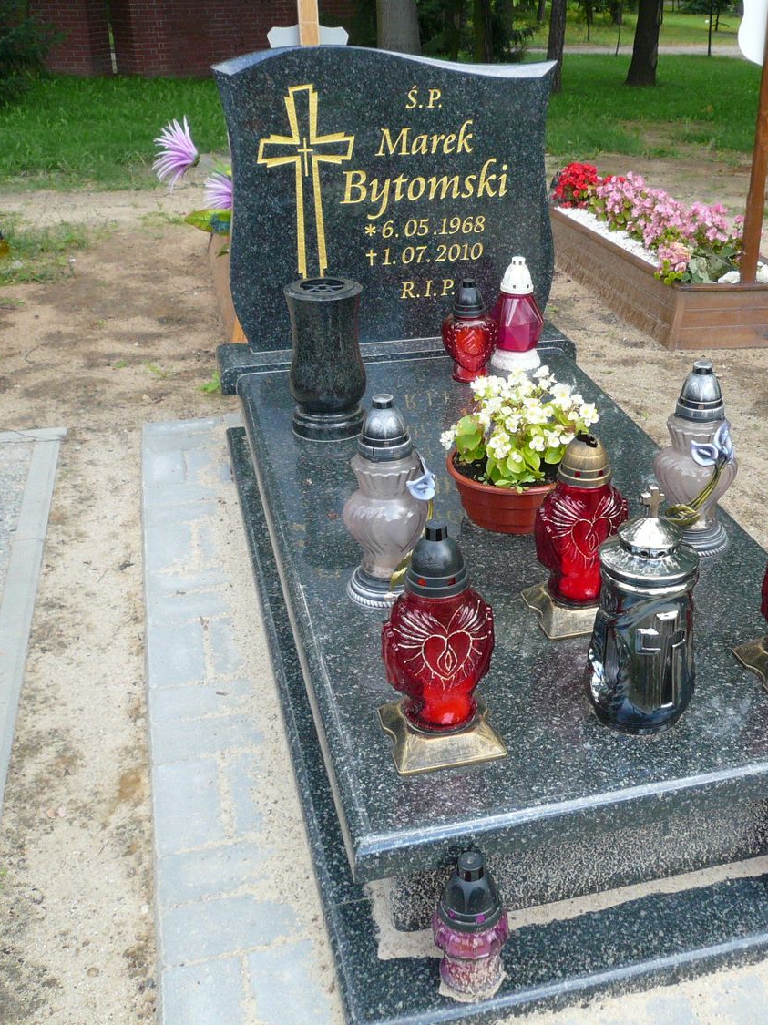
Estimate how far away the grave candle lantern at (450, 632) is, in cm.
138.2
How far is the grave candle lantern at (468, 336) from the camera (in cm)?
257.9
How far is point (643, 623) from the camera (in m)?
1.375
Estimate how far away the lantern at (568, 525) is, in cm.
168.3
